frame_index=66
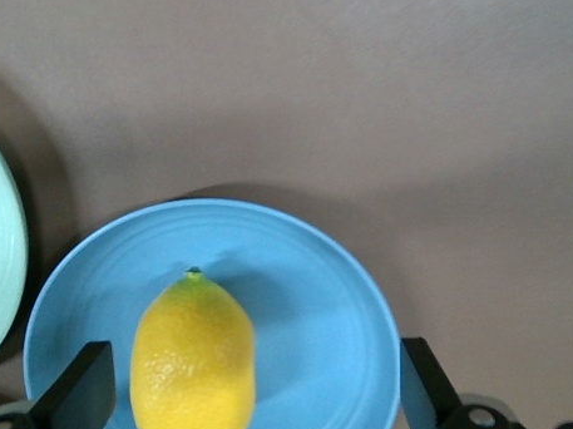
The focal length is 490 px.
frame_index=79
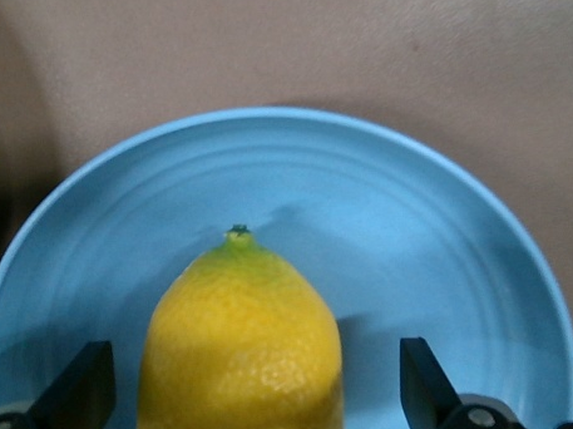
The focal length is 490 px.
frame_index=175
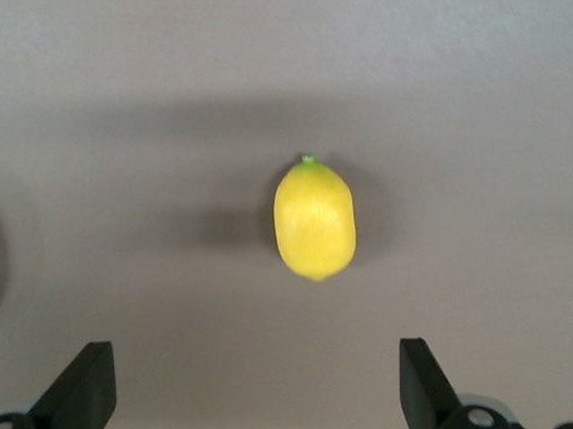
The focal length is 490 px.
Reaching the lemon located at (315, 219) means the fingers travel 3 cm to the right, 1 cm up and 17 cm forward.
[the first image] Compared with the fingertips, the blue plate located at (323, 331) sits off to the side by 3 cm to the right.
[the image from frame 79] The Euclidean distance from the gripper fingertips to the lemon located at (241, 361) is 5 cm.
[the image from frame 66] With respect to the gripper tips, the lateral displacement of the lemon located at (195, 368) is 3 cm to the left.
